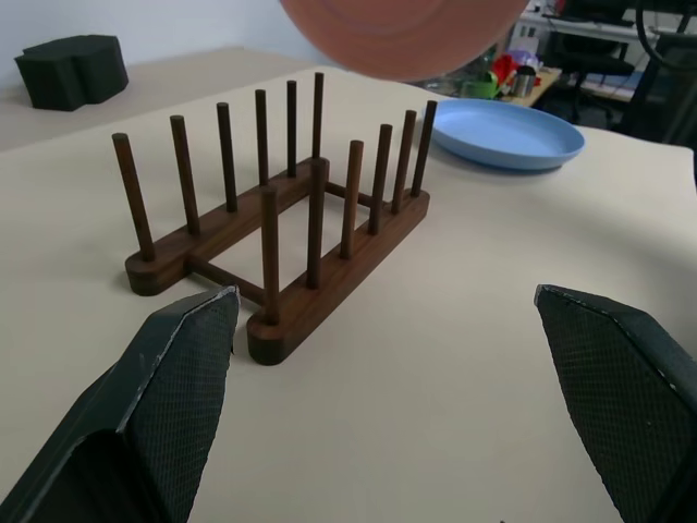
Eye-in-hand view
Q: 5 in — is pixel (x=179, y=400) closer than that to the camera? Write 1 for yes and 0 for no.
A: 1
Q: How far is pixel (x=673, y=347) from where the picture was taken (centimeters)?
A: 6.8 cm
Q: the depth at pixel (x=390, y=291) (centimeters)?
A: 27.7 cm
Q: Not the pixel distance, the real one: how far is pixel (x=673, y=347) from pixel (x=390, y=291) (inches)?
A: 8.3 in
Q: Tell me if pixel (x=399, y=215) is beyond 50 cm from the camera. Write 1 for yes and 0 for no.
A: 0
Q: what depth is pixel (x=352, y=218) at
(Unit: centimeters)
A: 25.5 cm
